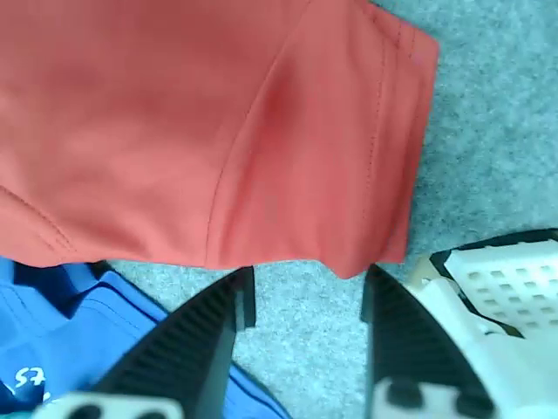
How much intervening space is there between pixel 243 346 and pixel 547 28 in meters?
0.21

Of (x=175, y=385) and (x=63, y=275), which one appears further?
(x=63, y=275)

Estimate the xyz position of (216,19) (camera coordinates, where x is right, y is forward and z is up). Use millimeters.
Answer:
(-23, 150, 72)

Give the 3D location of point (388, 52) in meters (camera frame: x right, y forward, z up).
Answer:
(0.042, 0.150, 0.060)

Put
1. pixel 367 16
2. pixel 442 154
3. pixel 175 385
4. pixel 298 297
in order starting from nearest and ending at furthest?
pixel 175 385 → pixel 367 16 → pixel 442 154 → pixel 298 297

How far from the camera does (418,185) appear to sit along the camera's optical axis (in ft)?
0.61

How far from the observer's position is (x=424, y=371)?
0.08 m

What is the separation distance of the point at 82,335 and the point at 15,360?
4.0 centimetres

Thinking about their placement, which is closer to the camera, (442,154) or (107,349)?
(442,154)

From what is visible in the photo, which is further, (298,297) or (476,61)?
(298,297)

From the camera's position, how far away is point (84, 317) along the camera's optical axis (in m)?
0.21

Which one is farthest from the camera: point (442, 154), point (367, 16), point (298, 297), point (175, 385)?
point (298, 297)

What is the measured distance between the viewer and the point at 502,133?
0.18 m

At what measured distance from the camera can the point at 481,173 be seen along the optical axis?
0.18 meters

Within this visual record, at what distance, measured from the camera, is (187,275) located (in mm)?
211

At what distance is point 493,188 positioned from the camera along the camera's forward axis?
0.18m

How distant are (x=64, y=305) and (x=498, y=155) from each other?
21.3 centimetres

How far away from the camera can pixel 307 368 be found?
0.745ft

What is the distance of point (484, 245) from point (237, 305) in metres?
0.14

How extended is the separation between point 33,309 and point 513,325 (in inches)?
9.01

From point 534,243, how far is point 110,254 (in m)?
0.20

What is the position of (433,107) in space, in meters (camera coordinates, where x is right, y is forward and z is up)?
(0.069, 0.175, 0.045)

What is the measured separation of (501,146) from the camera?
7.04 inches
